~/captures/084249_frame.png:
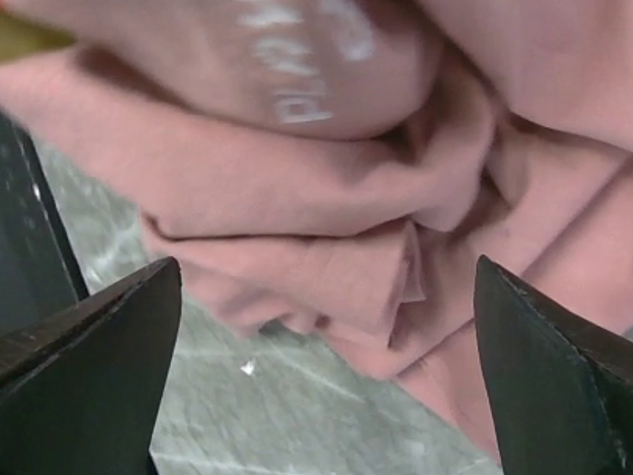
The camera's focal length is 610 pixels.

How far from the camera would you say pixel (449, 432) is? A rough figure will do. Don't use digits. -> Twenty-three centimetres
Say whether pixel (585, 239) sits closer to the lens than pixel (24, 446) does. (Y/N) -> N
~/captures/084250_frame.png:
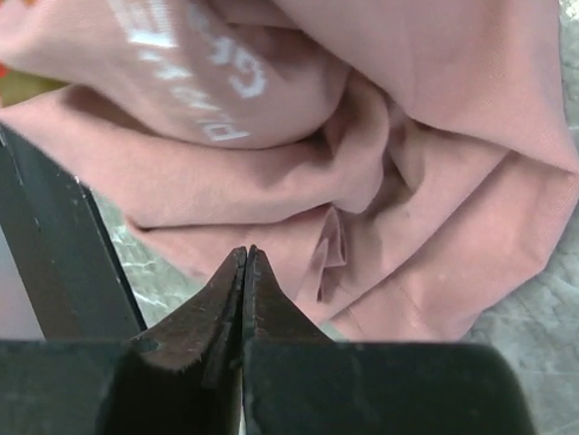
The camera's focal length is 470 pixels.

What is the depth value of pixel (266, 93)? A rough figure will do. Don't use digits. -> Thirteen centimetres
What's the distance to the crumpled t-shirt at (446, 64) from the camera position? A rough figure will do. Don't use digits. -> Seventeen centimetres
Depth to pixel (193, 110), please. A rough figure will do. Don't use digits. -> Thirteen centimetres
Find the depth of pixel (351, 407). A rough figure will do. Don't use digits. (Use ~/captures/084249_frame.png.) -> Twenty-five centimetres
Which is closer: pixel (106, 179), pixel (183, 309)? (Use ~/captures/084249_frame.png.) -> Pixel (106, 179)
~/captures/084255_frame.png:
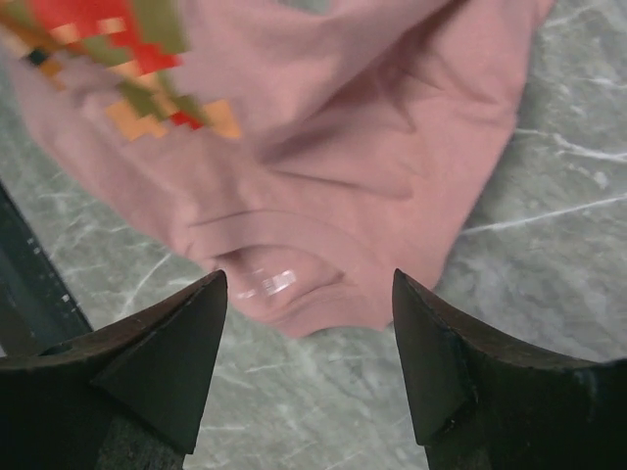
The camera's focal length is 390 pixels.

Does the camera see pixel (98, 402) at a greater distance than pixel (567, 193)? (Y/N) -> N
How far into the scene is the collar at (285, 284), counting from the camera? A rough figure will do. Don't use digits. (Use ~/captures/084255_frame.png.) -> Twenty-five centimetres
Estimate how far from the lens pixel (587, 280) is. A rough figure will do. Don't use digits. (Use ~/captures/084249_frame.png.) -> Twenty centimetres
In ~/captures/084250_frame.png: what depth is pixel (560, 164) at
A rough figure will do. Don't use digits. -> Fifteen centimetres
